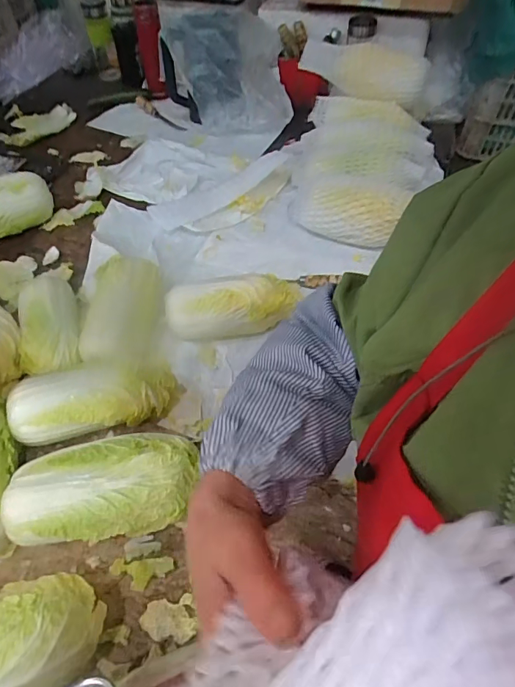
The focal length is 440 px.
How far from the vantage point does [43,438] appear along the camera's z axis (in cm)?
52.1

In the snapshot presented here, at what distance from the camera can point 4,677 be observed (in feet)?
1.142

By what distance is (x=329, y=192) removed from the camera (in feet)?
2.606

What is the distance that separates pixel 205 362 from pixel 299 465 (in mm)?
355

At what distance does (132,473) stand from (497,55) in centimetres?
119.9

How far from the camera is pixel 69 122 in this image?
3.698 ft

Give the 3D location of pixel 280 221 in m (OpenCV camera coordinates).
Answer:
(0.047, -0.246, 0.890)

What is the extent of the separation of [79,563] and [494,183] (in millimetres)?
512

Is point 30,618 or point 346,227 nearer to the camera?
point 30,618

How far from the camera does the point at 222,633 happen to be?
0.205m

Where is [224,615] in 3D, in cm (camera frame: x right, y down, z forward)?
(-1.6, 13.1, 21.3)

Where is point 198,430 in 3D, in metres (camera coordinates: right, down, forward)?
(-0.078, 0.115, 0.585)

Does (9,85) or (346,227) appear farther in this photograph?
(9,85)

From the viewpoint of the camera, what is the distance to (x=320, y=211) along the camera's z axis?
2.651ft

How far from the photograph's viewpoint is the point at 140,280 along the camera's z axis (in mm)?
696

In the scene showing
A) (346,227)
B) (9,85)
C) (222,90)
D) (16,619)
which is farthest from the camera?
(9,85)

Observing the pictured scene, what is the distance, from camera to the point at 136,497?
0.446m

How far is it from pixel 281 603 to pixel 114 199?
2.818 ft

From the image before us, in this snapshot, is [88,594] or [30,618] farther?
[88,594]

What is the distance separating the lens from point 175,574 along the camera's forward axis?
1.524 feet

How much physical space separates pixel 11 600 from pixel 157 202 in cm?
72.2

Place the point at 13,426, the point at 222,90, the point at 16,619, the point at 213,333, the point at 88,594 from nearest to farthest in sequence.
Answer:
the point at 16,619 → the point at 88,594 → the point at 13,426 → the point at 213,333 → the point at 222,90

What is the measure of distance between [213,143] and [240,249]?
15.76 inches
